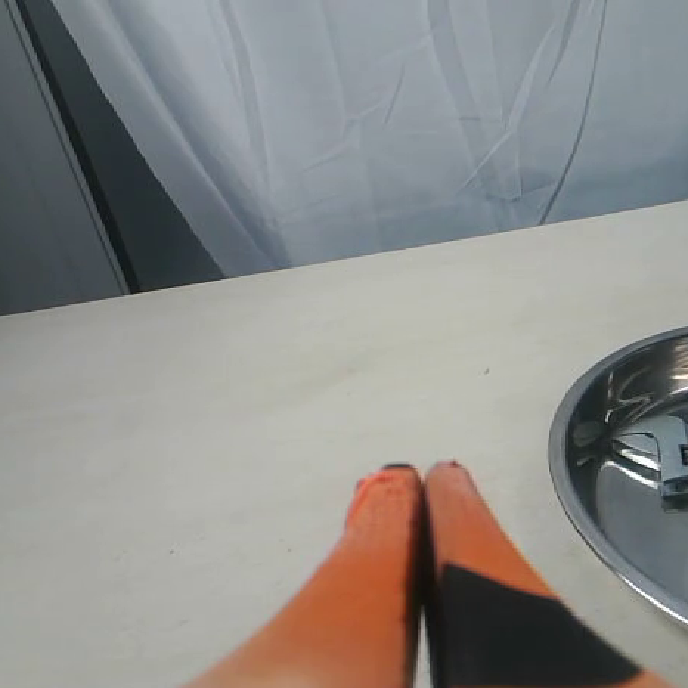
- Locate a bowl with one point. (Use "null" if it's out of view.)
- column 594, row 489
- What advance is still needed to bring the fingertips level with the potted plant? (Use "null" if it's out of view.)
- null
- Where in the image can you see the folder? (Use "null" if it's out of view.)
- null
